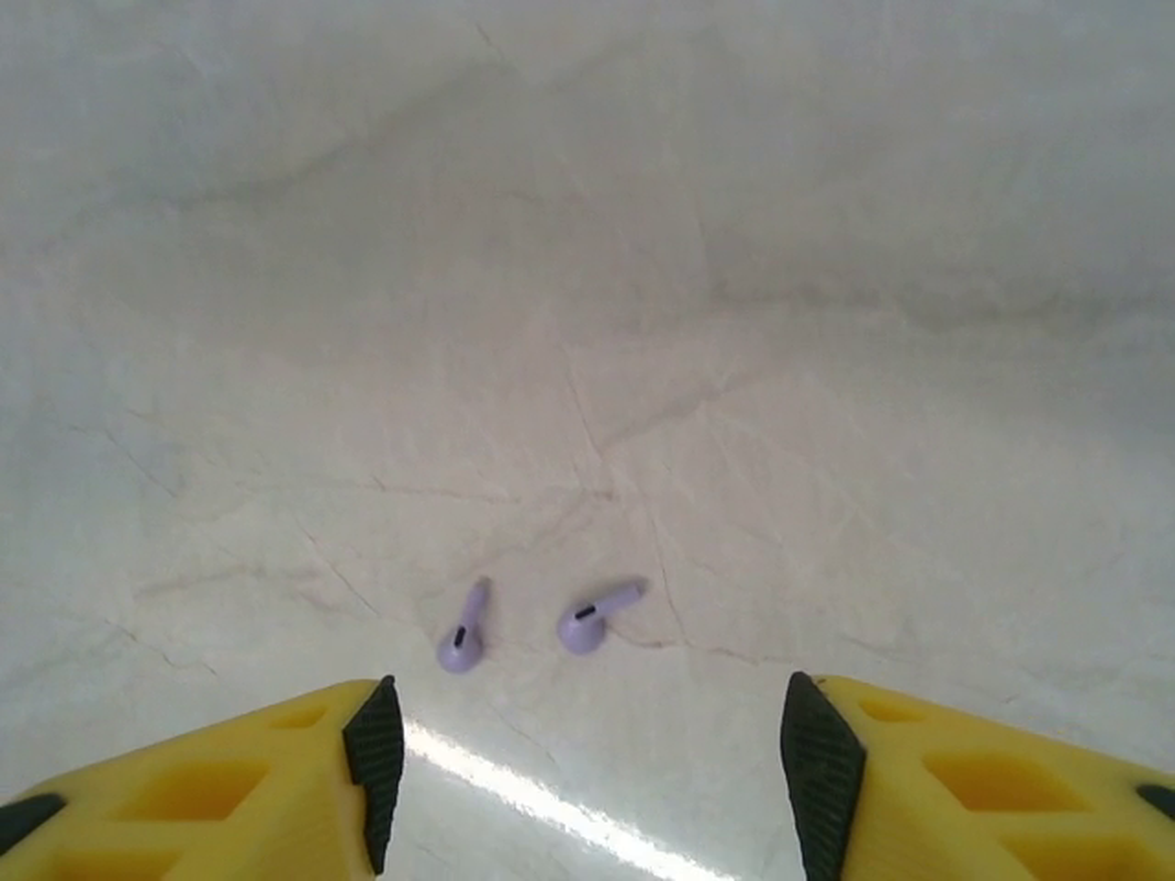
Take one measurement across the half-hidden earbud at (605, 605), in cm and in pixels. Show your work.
True size ≈ 3.2 cm
Edges: (565, 646), (630, 581)
Apparent size = √((630 - 565)² + (646 - 581)²) = 92 px
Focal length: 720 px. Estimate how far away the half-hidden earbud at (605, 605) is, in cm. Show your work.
Depth = focal length · true size / apparent size = 720 · 3.2 / 92 = 25.0 cm
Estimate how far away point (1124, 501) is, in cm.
20.7
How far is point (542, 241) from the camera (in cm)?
28.1
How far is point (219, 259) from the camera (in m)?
0.339
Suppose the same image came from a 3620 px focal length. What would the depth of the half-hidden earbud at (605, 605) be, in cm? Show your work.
Depth = focal length · true size / apparent size = 3620 · 3.2 / 92 = 125.9 cm
